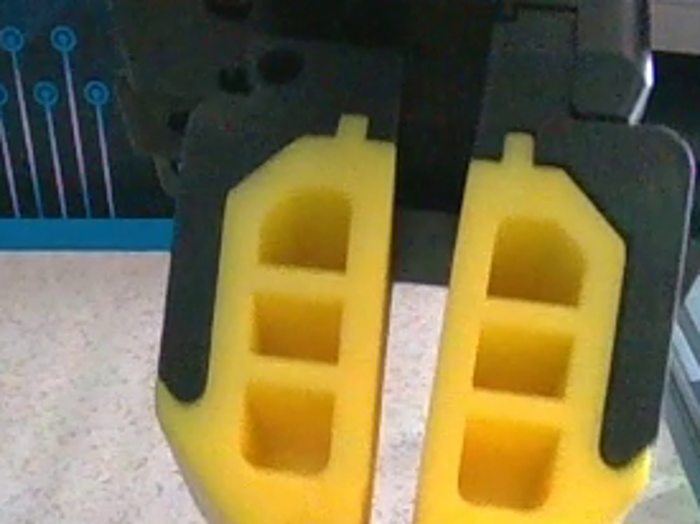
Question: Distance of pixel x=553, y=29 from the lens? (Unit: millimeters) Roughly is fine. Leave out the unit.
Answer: 124

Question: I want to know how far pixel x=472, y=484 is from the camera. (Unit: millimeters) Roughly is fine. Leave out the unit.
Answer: 115

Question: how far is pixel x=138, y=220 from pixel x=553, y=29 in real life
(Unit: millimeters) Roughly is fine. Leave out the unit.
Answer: 647

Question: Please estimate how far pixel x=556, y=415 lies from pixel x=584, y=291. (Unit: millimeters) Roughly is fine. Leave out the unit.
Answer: 15

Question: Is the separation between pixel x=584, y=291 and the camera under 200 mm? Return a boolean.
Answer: True

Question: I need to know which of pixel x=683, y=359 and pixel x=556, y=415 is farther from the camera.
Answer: pixel x=683, y=359

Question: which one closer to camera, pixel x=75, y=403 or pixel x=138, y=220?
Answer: pixel x=75, y=403

